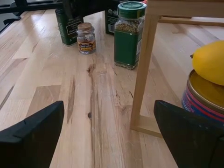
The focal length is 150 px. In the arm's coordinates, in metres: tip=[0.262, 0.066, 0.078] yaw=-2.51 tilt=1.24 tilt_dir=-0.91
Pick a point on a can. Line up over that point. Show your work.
Can: pixel (215, 107)
Where the gripper would land: (112, 162)
Gap right in the picture ≈ 0.115 m
Gap up in the picture ≈ 0.036 m
Picture right, in the arm's axes = (cos(yaw), sin(yaw)) = (cos(-2.51), sin(-2.51)) = (-0.807, -0.590)
Picture up, in the arm's axes = (-sin(yaw), cos(yaw)) = (0.590, -0.807)
Move = gap right · picture right + gap up · picture up = 0.115 · (-0.807, -0.590) + 0.036 · (0.590, -0.807) = (-0.072, -0.097) m
New position = tip + move = (0.262, 0.066) + (-0.072, -0.097) = (0.190, -0.031) m
Length of the move = √((-0.072)² + (-0.097)²) = 0.121 m
Already lined up (within 0.02 m)? 0.121 ≥ 0.02, so no
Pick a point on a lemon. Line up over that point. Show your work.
Lemon: pixel (221, 56)
Where the gripper would land: (112, 162)
Gap right in the picture ≈ 0.126 m
Gap up in the picture ≈ 0.072 m
Picture right, in the arm's axes = (cos(yaw), sin(yaw)) = (cos(-2.51), sin(-2.51)) = (-0.807, -0.590)
Picture up, in the arm's axes = (-sin(yaw), cos(yaw)) = (0.590, -0.807)
Move = gap right · picture right + gap up · picture up = 0.126 · (-0.807, -0.590) + 0.072 · (0.590, -0.807) = (-0.059, -0.132) m
New position = tip + move = (0.262, 0.066) + (-0.059, -0.132) = (0.203, -0.066) m
Length of the move = √((-0.059)² + (-0.132)²) = 0.145 m
Already lined up (within 0.02 m)? 0.145 ≥ 0.02, so no
